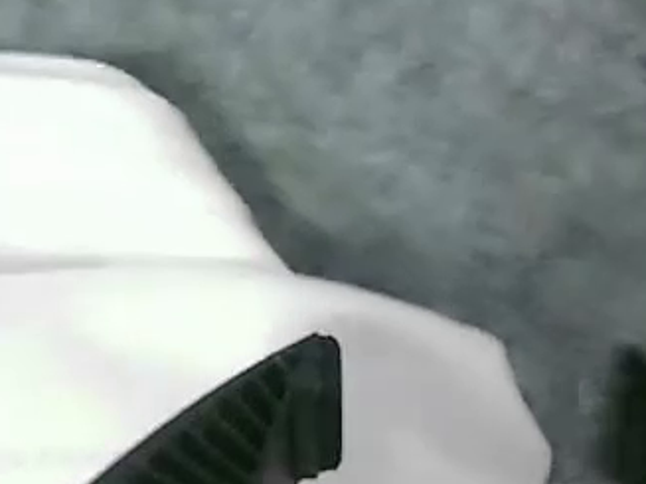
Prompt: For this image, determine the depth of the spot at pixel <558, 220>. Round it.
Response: About 6in

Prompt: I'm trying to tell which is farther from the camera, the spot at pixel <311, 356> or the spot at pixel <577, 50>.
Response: The spot at pixel <577, 50>

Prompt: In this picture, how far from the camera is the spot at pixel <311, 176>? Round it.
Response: About 6in

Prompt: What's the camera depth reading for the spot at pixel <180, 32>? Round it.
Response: About 6in

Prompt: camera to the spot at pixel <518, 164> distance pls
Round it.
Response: About 6in

